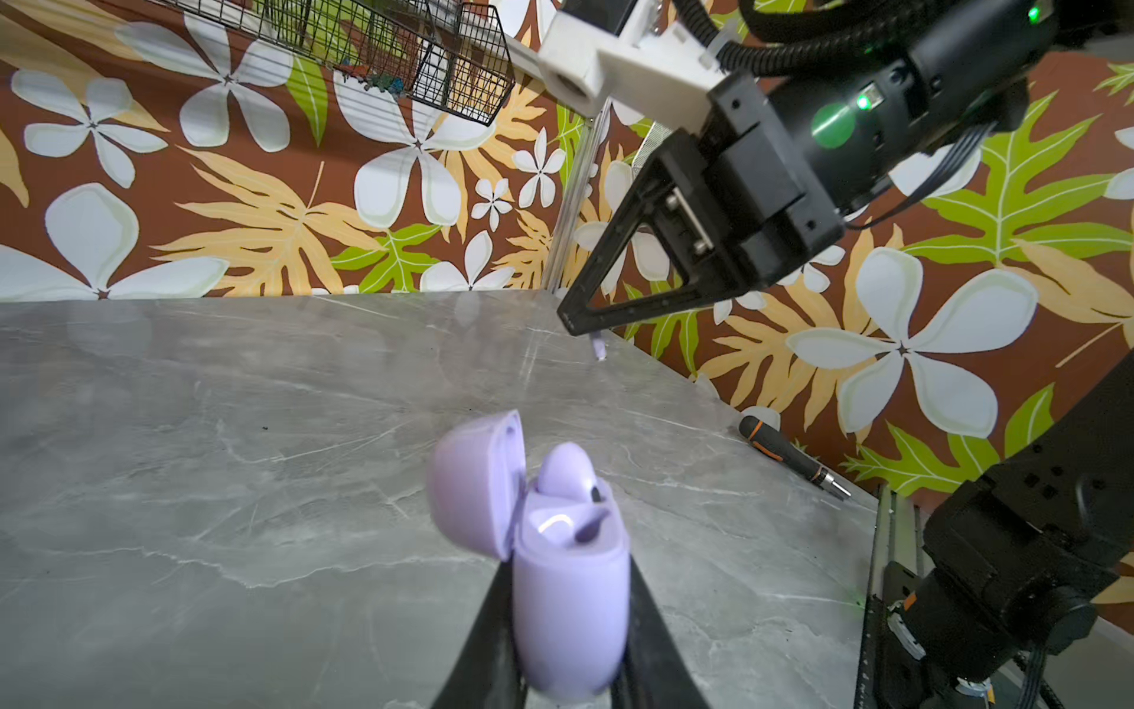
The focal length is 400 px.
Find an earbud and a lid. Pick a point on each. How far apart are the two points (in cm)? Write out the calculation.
Earbud: at (564, 471), depth: about 8.8 cm
Lid: at (478, 466), depth: about 7.5 cm
Offset across the image: about 1.7 cm
Depth offset = 8.8 - 7.5 = 1.3 cm
Straight-line distance = sqrt(offset across the image^2 + depth offset^2) = sqrt(1.7^2 + 1.3^2) = 2.1 cm
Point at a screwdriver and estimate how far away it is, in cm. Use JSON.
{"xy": [765, 439], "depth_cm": 57.2}
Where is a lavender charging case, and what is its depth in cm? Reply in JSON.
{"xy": [564, 540], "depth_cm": 7.3}
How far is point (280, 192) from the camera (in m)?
0.524
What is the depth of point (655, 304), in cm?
18.0
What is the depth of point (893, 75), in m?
0.145
